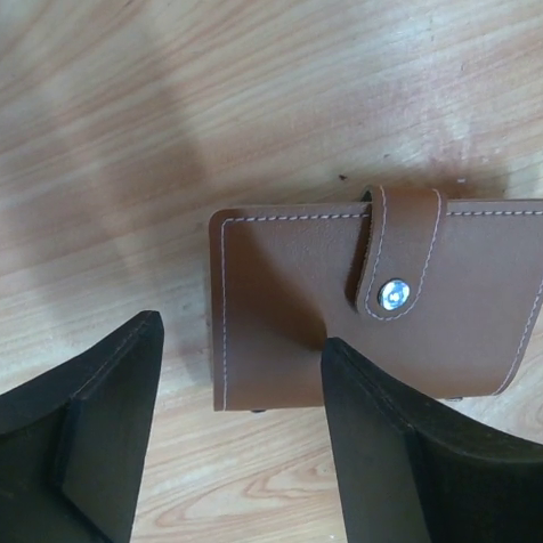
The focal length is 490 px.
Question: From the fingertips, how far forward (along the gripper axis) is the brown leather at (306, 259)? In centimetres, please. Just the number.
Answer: 1.2

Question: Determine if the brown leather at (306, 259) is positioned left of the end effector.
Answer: No.

